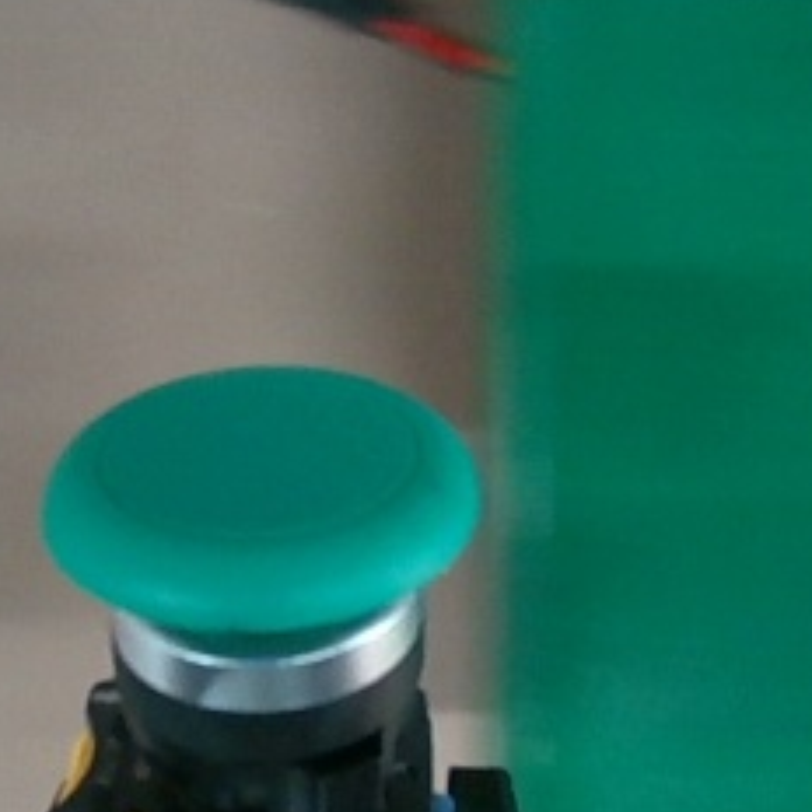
<question>To blur out the green-capped button at x=264, y=495 for privacy, which half of the image should I blur, right or left?</question>
<answer>Left</answer>
<question>Suppose a fan blew on the green-capped button at x=264, y=495 from the side that faces away from the centre of the picture. Which way would it get pushed, right or left?</question>
<answer>Right</answer>
